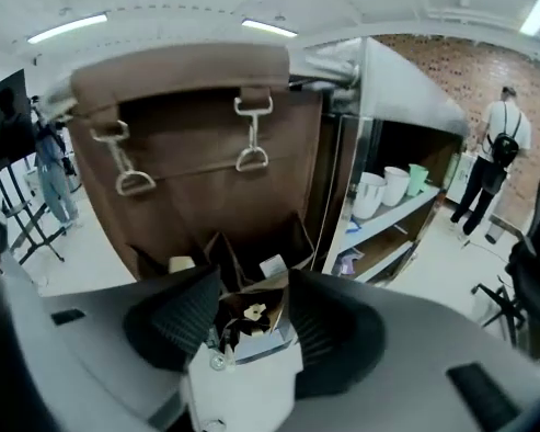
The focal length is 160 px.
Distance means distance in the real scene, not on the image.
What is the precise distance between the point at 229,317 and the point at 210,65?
0.356 meters

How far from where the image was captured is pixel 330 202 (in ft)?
0.712

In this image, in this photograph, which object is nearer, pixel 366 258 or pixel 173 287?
pixel 173 287

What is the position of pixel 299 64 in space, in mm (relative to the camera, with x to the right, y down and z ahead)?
(26, -118, 98)

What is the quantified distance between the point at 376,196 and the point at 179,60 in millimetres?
395

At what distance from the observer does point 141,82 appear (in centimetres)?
6.1

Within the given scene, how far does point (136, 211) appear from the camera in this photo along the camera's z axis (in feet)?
0.434

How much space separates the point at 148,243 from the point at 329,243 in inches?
9.56

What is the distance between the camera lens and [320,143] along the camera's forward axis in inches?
7.33

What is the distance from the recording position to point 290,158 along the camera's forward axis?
0.541 feet

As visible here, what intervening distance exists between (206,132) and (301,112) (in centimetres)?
9.2

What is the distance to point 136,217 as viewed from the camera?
5.41 inches

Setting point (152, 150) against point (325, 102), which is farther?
point (325, 102)

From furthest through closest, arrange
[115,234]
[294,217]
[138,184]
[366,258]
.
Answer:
[366,258], [294,217], [115,234], [138,184]

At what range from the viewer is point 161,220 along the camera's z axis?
150 mm

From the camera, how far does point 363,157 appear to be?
171 mm

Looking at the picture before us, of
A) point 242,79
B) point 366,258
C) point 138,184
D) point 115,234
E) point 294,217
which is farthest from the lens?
point 366,258

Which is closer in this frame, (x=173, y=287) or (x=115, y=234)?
(x=173, y=287)

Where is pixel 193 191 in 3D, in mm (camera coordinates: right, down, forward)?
(-71, -22, 142)

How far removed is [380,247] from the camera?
0.689 meters

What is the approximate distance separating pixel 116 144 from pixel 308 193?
0.676 feet

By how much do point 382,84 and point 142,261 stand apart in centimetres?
32.7

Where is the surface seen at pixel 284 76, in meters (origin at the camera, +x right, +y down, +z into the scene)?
(0.013, -0.103, 0.096)
